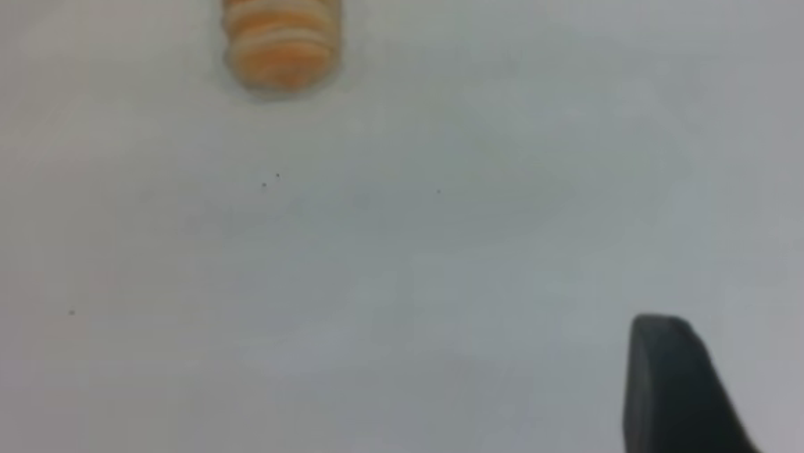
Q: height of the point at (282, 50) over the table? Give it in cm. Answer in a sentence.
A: The point at (282, 50) is 4.0 cm above the table.
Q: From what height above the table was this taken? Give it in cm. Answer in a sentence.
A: The lens's height over the table is 42.4 cm.
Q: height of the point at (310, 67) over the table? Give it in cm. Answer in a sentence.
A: The point at (310, 67) is 2.8 cm above the table.
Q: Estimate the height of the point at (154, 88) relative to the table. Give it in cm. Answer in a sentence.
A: Measured up from the table, the point at (154, 88) is at 0.0 cm.
